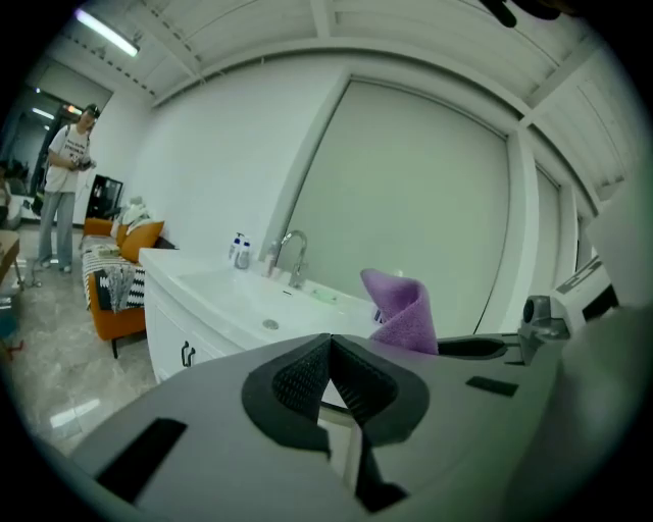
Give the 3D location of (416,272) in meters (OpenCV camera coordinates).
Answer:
(0.538, 0.083, 0.864)

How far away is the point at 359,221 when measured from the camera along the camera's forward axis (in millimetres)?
906

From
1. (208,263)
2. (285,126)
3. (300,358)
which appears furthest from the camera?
(285,126)

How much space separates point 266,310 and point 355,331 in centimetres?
38.3

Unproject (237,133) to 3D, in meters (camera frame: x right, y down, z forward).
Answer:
(-0.674, -0.935, 0.850)

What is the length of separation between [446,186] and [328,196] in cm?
80.0

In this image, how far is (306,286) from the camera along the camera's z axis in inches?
28.40

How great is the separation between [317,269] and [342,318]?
399 millimetres

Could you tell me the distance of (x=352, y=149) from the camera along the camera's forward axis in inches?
35.92

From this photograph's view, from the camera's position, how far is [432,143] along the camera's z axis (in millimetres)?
825

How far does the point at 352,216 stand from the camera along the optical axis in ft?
2.992

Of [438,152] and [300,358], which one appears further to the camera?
[438,152]

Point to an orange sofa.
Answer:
[122,323]

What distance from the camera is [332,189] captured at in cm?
93.1

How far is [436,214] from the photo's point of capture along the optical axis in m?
0.840

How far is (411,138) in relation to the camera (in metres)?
0.847

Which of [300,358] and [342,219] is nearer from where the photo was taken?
[300,358]

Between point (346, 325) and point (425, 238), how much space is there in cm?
71.9
